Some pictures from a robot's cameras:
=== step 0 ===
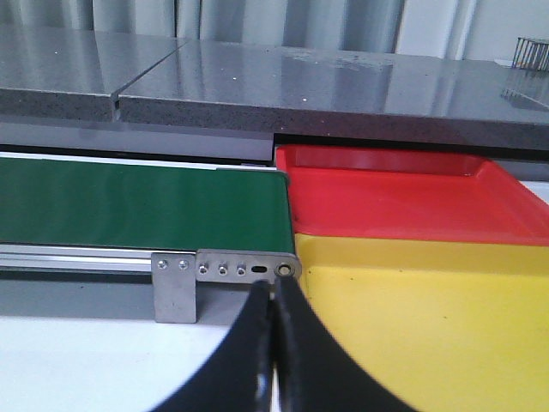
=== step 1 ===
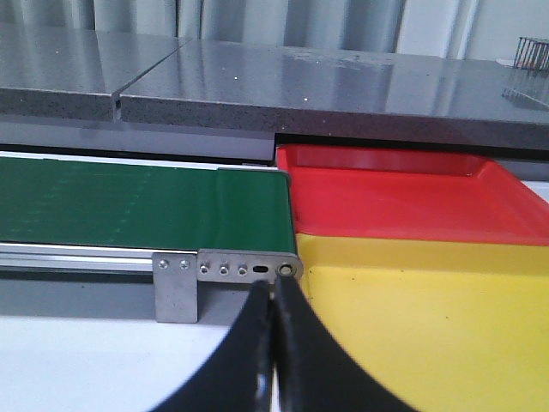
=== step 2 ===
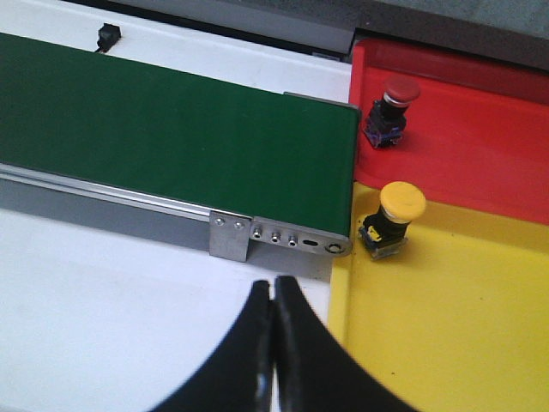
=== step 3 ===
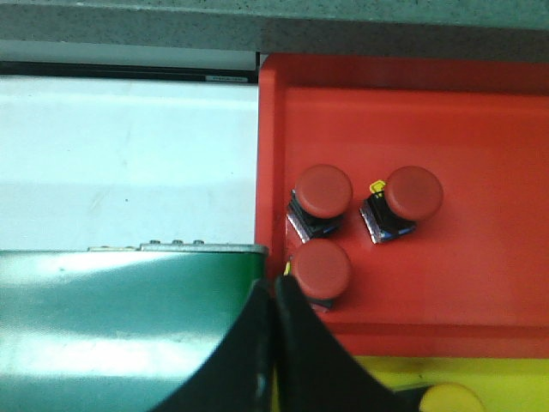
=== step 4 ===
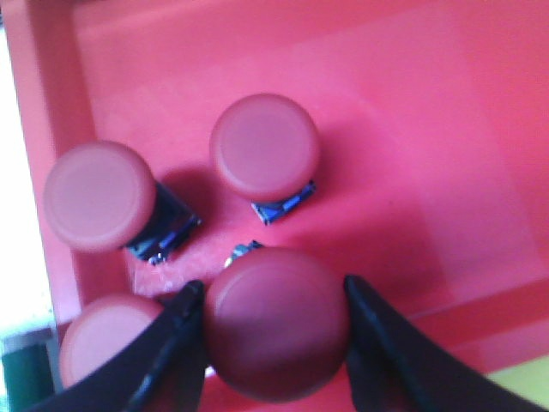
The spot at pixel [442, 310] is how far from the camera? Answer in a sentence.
The distance from the camera to the spot at pixel [442, 310] is 8.0 inches.
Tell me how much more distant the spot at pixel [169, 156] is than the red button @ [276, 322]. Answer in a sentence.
Taking the red button @ [276, 322] as the reference, the spot at pixel [169, 156] is farther away by 5.0 inches.
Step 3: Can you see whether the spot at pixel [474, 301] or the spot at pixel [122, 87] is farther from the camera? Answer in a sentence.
As for the spot at pixel [474, 301] and the spot at pixel [122, 87], the farther away is the spot at pixel [122, 87].
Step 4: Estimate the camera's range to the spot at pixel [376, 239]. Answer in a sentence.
The z-distance from the camera to the spot at pixel [376, 239] is 8.4 inches.
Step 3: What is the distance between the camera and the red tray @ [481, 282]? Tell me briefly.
The depth of the red tray @ [481, 282] is 12.9 inches.
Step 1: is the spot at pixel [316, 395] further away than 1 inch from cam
yes
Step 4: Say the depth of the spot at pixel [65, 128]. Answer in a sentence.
The camera is separated from the spot at pixel [65, 128] by 8.3 inches.
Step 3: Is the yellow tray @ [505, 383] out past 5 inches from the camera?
yes
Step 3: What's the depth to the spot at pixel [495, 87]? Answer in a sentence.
The camera depth at the spot at pixel [495, 87] is 15.0 inches.
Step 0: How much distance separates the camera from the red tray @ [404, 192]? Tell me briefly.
The depth of the red tray @ [404, 192] is 23.0 inches.
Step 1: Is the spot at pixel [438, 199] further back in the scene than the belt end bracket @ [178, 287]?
yes
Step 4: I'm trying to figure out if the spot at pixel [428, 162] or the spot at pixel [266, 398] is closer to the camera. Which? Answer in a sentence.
Of the spot at pixel [428, 162] and the spot at pixel [266, 398], the one in front from the camera's view is the spot at pixel [266, 398].
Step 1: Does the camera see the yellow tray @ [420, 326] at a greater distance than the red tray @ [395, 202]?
no
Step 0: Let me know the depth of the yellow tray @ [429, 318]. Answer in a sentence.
The range from the camera to the yellow tray @ [429, 318] is 14.4 inches.
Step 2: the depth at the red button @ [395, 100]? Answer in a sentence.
The estimated depth of the red button @ [395, 100] from the camera is 17.0 inches.
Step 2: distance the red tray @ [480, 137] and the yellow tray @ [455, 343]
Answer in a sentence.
The distance of the red tray @ [480, 137] from the yellow tray @ [455, 343] is about 10.5 inches.
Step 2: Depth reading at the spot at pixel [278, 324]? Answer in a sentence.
Seen from the camera, the spot at pixel [278, 324] lies at a depth of 3.5 inches.
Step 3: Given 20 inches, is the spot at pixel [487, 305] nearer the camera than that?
yes
